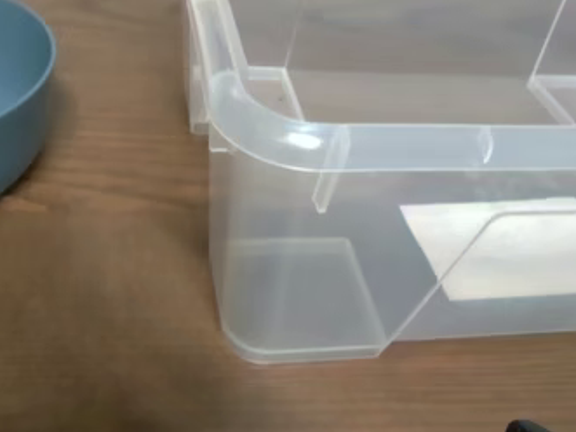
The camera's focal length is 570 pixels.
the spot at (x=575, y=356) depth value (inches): 11.5
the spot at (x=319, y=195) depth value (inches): 7.2
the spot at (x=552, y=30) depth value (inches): 17.9
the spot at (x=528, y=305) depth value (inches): 10.6
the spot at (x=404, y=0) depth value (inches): 16.4
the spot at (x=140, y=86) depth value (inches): 15.4
